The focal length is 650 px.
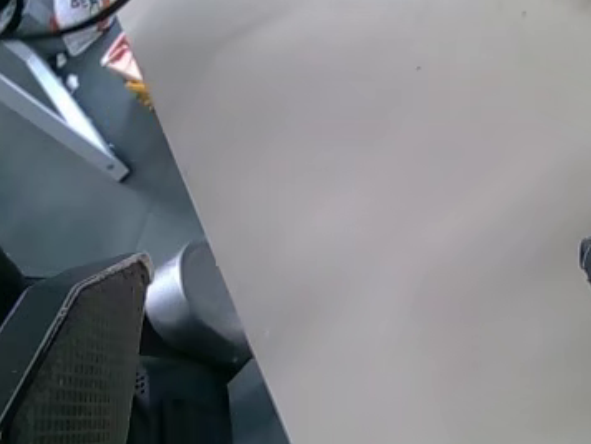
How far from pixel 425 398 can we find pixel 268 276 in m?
0.09

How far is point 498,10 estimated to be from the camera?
0.943 feet

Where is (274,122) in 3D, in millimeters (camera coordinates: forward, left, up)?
(325, 10, 49)

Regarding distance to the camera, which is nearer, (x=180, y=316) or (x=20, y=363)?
(x=20, y=363)

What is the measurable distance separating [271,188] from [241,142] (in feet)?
0.13

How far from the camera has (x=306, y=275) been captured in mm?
274

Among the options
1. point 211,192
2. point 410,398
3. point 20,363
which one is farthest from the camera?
point 211,192

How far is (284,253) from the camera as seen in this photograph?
0.28 meters

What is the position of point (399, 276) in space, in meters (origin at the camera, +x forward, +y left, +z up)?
(0.251, -0.040, -0.021)

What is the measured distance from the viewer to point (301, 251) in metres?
0.28

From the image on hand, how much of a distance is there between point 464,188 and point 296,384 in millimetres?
102

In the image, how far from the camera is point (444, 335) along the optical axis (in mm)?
232

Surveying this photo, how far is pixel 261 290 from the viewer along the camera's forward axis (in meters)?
0.28

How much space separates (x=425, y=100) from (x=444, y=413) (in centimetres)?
13.6

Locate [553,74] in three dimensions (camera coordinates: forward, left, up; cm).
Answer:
(25.9, -10.4, 6.0)

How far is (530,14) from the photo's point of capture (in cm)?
27.9

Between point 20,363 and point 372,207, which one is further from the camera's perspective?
point 372,207

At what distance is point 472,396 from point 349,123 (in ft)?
0.45

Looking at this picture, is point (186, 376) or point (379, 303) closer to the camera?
point (379, 303)

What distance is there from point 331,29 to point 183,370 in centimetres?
21.5

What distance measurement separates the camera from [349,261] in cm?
26.6

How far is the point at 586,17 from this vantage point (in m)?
0.26

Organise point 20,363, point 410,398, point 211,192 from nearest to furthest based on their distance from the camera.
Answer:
point 20,363, point 410,398, point 211,192
